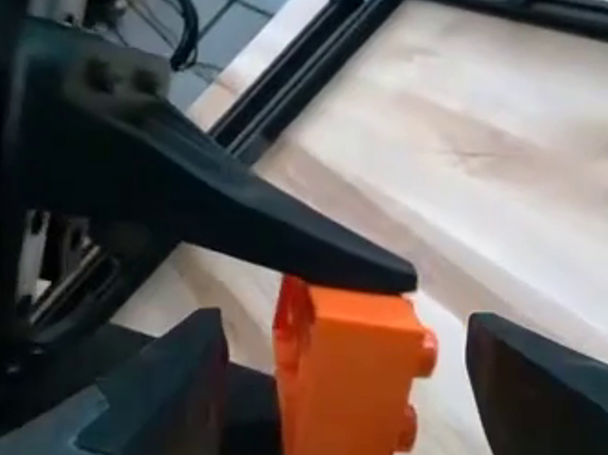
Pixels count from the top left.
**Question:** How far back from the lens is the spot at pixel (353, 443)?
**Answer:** It's roughly 11.3 cm from the lens.

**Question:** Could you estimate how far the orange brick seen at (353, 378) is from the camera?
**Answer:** About 11.0 cm.

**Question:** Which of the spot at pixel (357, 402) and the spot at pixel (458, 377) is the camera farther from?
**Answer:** Probably the spot at pixel (458, 377).

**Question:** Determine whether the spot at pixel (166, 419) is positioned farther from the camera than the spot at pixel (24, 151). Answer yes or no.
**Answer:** no

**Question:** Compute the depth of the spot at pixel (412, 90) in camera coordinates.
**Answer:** Approximately 52.2 cm.

